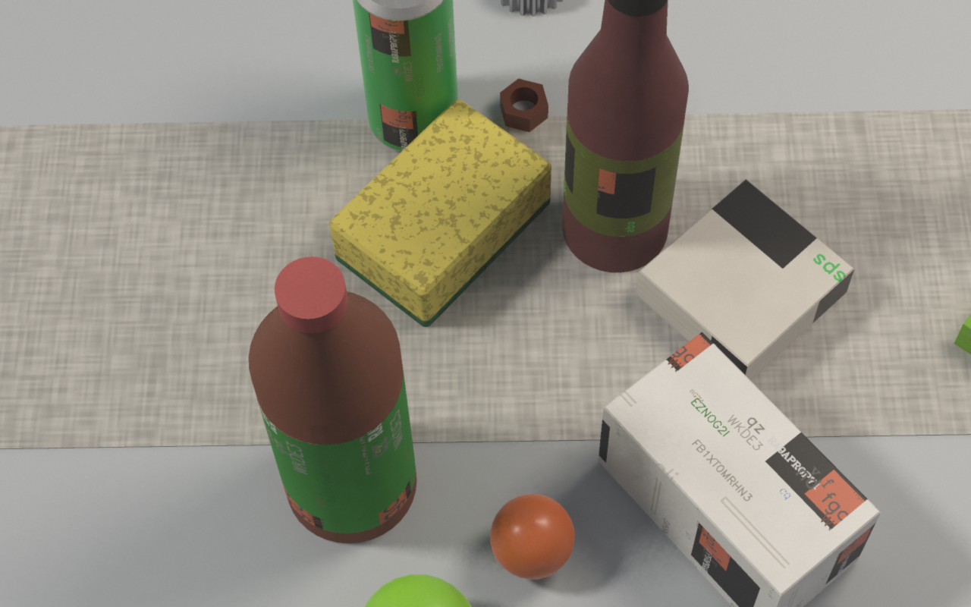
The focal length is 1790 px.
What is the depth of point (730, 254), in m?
0.974
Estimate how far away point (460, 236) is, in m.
0.968
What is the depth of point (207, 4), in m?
1.096
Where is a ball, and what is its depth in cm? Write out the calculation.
Pixel: (532, 536)
Endpoints: (502, 506), (562, 566)
Span in pixels = √((562 - 502)² + (566 - 506)²) = 85 px
True span ≈ 4.2 cm
Depth = focal length · true span / span in pixels = 1790 · 4.2 / 85 = 88.4 cm
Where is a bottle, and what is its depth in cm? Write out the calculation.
Pixel: (334, 404)
Endpoints: (263, 418), (404, 380)
Span in pixels = √((404 - 263)² + (418 - 380)²) = 146 px
True span ≈ 6.7 cm
Depth = focal length · true span / span in pixels = 1790 · 6.7 / 146 = 82.1 cm
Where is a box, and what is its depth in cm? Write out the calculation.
Pixel: (733, 481)
Endpoints: (640, 379), (828, 583)
Span in pixels = √((828 - 640)² + (583 - 379)²) = 277 px
True span ≈ 13.8 cm
Depth = focal length · true span / span in pixels = 1790 · 13.8 / 277 = 89.2 cm
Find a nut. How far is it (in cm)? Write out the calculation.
Pixel: (523, 94)
Endpoints: (524, 80), (524, 130)
Span in pixels = 130 - 80 = 50 px
True span ≈ 3.0 cm
Depth = focal length · true span / span in pixels = 1790 · 3.0 / 50 = 107.4 cm
